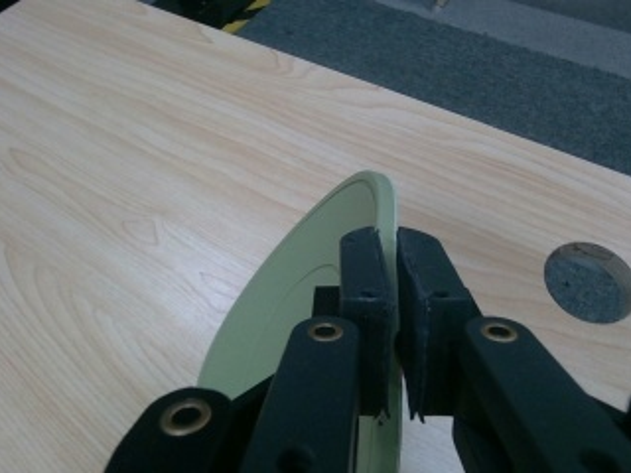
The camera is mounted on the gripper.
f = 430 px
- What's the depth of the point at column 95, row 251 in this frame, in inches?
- 11 in
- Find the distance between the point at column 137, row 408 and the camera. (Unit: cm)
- 22 cm
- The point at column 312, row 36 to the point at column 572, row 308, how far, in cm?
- 128 cm
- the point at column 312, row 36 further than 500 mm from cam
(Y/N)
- Y
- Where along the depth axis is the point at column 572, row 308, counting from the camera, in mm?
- 223 mm
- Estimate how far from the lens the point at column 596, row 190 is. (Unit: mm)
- 255 mm
